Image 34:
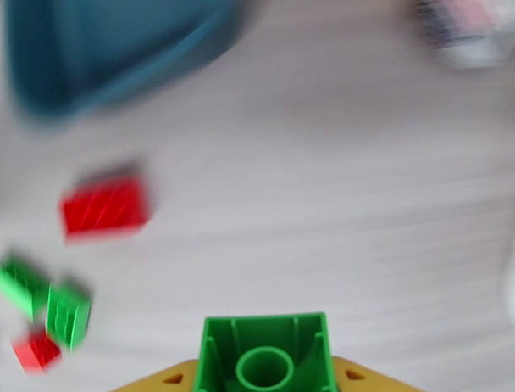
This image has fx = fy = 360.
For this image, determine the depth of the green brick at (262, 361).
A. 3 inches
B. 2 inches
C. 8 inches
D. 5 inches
A

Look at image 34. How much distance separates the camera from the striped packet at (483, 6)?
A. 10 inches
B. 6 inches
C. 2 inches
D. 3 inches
B

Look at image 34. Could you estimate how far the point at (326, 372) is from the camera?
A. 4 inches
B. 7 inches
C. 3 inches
C

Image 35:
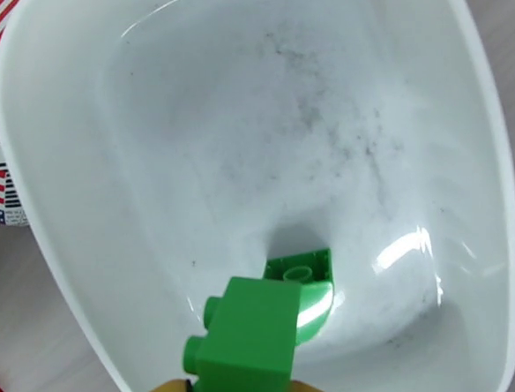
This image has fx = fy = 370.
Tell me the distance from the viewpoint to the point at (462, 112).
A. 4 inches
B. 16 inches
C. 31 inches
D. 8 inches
A

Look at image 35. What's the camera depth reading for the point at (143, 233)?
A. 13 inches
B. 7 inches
B

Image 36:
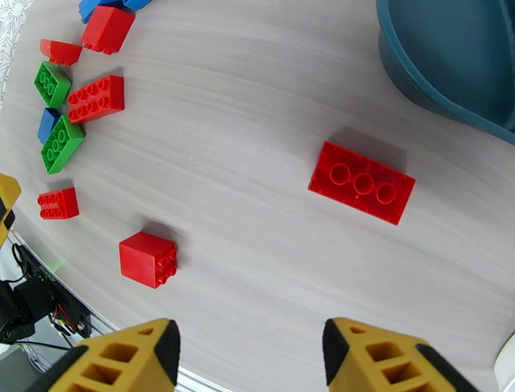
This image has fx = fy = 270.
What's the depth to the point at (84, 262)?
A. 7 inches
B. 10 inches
B

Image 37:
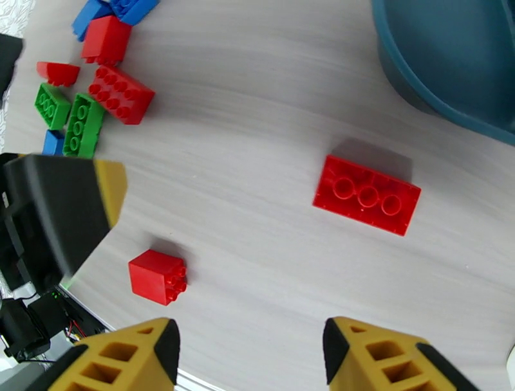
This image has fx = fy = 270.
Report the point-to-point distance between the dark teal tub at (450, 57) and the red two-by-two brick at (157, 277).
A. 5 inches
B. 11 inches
B

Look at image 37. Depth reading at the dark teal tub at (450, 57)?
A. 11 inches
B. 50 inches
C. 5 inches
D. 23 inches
C

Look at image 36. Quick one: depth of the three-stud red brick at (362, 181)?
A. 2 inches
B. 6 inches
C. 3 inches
B

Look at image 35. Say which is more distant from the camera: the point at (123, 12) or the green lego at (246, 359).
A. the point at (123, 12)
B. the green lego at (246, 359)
A

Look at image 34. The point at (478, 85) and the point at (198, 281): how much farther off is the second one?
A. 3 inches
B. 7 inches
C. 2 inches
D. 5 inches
C

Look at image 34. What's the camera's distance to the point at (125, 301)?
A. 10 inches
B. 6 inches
A

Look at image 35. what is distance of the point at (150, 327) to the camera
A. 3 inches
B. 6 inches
B

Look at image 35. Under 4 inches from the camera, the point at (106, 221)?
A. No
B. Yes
A

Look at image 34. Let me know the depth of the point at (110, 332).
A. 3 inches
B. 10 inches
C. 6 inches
B

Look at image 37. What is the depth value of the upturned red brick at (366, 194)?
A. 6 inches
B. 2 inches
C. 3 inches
A

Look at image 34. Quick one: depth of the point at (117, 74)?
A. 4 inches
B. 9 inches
B

